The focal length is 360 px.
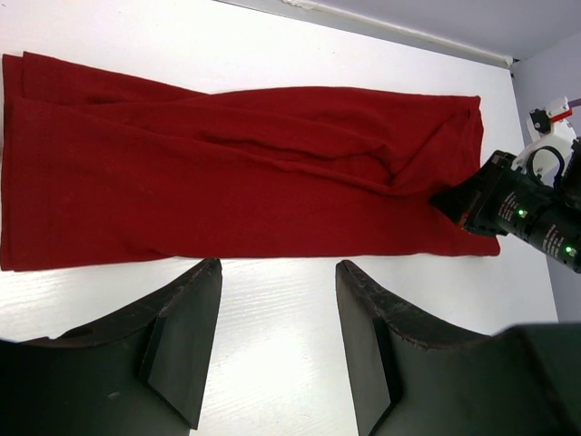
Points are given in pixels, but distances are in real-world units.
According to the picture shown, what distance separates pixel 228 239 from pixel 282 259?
0.066m

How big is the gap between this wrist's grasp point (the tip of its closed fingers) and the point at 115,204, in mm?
220

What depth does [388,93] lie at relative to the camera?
0.500 metres

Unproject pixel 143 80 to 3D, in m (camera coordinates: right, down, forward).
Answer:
(-0.142, -0.135, 0.335)

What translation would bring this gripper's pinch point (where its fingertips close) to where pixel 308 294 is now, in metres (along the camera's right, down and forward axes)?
(0.023, 0.065, 0.255)

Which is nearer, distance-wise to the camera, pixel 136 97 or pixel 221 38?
pixel 136 97

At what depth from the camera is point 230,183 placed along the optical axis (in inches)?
14.68

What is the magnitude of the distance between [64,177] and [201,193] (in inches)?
4.61

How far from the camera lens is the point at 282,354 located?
0.379 m

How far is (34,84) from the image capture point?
0.287 m

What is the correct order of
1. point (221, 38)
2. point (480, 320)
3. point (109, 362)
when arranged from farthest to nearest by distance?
point (480, 320) → point (221, 38) → point (109, 362)

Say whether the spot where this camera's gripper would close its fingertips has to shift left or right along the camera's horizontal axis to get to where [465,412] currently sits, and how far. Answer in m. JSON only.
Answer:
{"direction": "right", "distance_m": 0.029}

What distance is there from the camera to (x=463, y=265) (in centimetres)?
54.8

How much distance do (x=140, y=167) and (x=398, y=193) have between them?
328 mm

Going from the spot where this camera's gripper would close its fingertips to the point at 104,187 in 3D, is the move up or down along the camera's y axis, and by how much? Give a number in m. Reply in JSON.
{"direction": "up", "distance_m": 0.047}

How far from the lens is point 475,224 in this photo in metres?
0.416

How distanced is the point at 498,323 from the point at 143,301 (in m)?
0.626

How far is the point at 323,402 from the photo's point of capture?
397 mm

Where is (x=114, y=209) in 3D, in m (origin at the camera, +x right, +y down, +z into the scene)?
(-0.155, -0.012, 0.308)

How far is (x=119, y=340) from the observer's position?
0.065m

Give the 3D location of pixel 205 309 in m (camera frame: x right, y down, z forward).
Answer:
(-0.030, 0.030, 0.123)

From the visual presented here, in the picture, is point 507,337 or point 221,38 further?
point 221,38

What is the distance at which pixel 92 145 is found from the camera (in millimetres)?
299

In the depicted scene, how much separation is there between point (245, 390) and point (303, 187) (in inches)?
8.90

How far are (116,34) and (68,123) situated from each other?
0.359ft

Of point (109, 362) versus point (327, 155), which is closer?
point (109, 362)

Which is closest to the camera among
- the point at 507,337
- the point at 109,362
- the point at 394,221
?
the point at 507,337
